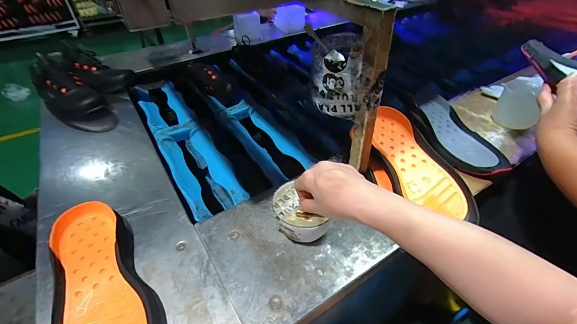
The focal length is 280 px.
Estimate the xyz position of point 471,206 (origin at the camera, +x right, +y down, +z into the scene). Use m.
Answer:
(0.294, 0.072, 0.456)

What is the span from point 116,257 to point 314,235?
1.028 ft

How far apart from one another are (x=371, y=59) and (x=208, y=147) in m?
0.521

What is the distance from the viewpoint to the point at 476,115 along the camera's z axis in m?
0.772

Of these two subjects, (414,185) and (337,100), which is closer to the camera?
(337,100)

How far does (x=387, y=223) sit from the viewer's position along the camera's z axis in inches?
12.08

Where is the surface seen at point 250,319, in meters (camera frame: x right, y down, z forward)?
(-0.051, 0.216, 0.390)

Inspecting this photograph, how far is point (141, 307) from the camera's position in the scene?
38.4 cm

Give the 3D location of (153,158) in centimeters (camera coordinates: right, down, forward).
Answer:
(-31.4, -0.8, 66.3)

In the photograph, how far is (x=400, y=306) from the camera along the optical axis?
781mm

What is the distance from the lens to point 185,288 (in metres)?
0.427

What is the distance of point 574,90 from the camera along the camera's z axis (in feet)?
1.315

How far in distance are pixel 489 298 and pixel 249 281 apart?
0.301m

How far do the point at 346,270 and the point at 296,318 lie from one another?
106mm

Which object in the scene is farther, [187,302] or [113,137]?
[113,137]

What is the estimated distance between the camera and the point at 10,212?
883 millimetres

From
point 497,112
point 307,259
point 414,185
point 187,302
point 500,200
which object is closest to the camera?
point 187,302

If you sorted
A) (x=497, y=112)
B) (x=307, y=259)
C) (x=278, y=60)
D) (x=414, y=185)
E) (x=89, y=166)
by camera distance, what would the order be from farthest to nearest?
(x=278, y=60) > (x=497, y=112) > (x=89, y=166) > (x=414, y=185) > (x=307, y=259)

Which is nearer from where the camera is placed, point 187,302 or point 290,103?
point 187,302

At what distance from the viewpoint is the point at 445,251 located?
28.3 centimetres

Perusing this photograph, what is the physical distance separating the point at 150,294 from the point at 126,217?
7.13 inches

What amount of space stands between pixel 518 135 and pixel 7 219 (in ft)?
4.723

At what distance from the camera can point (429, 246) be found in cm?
28.9
